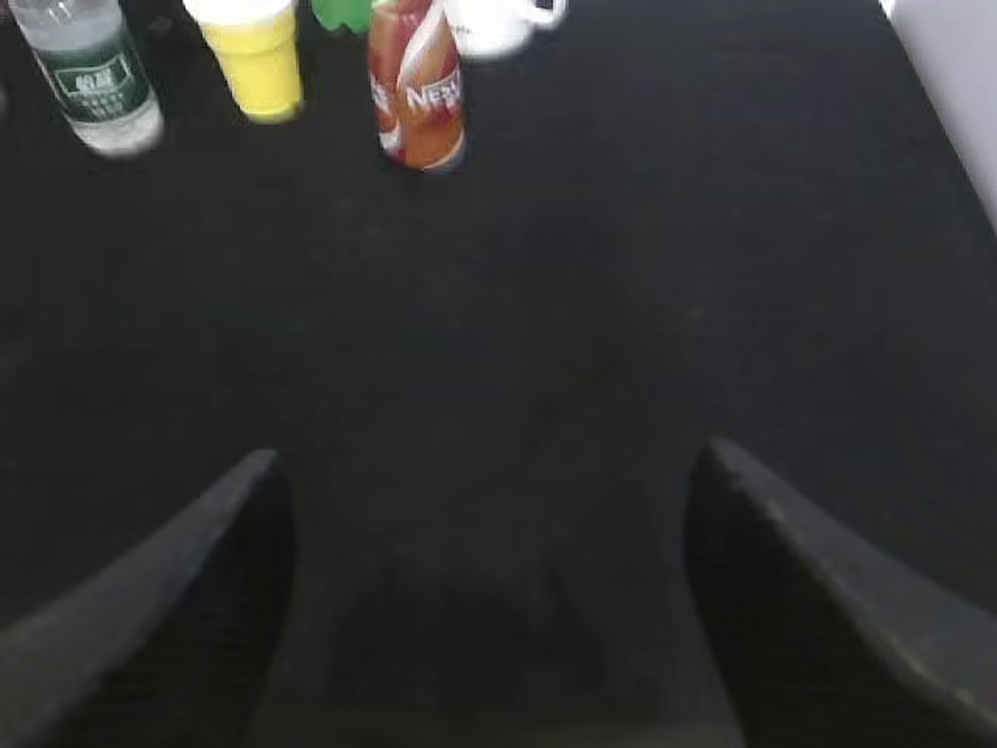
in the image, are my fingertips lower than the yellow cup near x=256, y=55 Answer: Yes.
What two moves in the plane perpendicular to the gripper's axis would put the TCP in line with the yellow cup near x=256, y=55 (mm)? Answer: The gripper should go 143 millimeters left and 39 millimeters up.
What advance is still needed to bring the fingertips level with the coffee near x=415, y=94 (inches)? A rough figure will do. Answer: It's 14 inches.
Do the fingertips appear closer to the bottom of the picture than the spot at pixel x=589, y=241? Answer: Yes.
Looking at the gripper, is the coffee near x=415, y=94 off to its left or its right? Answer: Looks like left.
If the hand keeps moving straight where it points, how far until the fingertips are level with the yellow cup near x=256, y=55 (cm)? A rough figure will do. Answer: About 42 centimeters.
